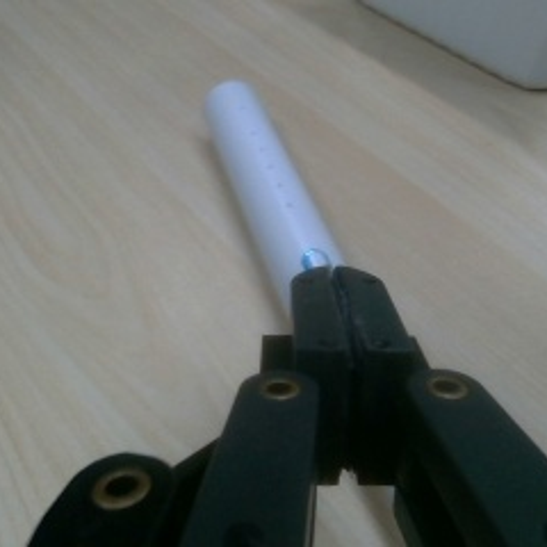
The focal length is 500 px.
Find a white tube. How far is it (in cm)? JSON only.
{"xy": [292, 235], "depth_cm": 16.3}
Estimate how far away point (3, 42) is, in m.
0.275
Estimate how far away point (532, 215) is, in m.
0.203
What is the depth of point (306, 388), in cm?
7.1
